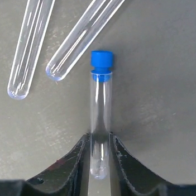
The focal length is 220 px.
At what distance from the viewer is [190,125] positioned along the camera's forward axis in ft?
0.48

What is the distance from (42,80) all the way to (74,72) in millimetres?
21

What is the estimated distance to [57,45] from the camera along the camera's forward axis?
0.13 m

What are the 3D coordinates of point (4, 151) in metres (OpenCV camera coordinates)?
(-0.067, 0.039, 0.157)

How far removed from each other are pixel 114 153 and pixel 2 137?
0.09 m

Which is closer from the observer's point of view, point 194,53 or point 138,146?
point 194,53

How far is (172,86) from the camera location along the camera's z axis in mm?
138

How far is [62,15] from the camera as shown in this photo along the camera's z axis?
0.13m

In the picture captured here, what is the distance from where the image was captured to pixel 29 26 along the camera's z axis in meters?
0.13

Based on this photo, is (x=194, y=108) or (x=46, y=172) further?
(x=194, y=108)

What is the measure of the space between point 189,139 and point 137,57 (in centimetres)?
6.8

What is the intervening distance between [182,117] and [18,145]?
0.379 ft

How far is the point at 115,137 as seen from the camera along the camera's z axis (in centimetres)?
13.0

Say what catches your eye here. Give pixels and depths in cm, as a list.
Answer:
- test tube [100,107]: 14.0 cm

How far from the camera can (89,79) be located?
13.8cm

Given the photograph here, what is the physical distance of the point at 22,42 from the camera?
0.13 meters

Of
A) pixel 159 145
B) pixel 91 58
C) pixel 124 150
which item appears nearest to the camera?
pixel 124 150

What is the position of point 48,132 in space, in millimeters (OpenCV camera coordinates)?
(-34, 24, 151)
